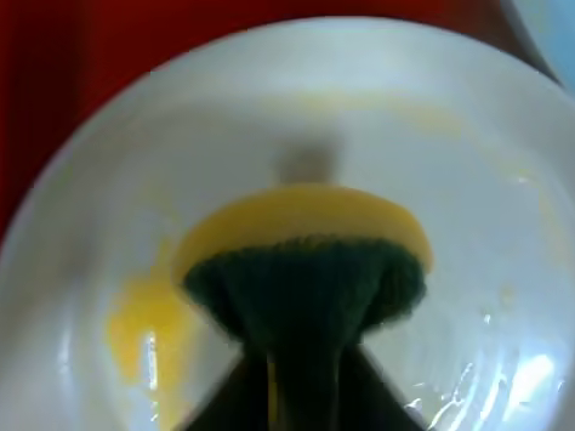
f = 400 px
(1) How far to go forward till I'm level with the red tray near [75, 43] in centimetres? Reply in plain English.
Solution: In the gripper's forward direction, the gap from the tips to the red tray measures 5.3 centimeters.
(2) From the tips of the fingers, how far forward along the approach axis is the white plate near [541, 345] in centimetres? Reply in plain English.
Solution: The remaining forward travel before the fingers are even with the white plate near [541, 345] is 2.6 centimeters.
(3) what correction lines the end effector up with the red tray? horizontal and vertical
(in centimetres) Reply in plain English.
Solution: For a straight-on approach to the red tray, shift the end effector 6.6 centimeters left and 6.7 centimeters up.
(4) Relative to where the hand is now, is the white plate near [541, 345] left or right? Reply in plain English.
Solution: Horizontally, the white plate near [541, 345] is offset from the gripper to the right.
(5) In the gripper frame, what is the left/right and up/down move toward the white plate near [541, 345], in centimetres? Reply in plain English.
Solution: In the tool frame, pointing the fingers straight at the white plate near [541, 345] calls for a shift of 7.8 centimeters right and 2.3 centimeters down.
